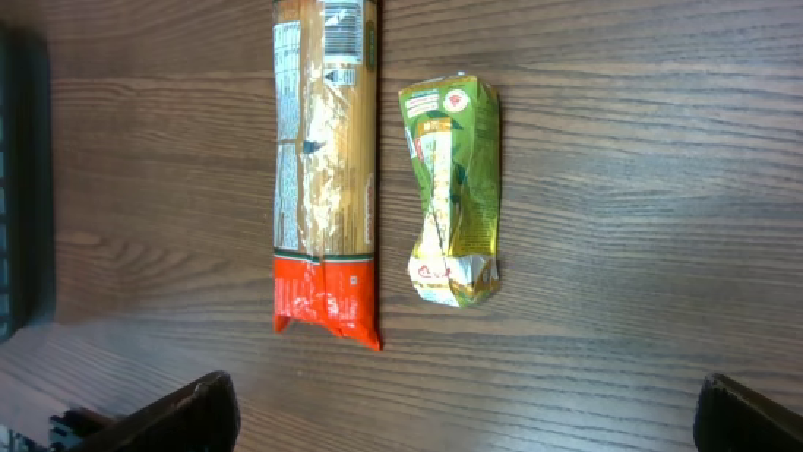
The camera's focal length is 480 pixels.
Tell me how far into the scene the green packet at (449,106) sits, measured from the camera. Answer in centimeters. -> About 27.7 centimeters from the camera.
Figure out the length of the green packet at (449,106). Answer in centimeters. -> 13.7 centimeters.
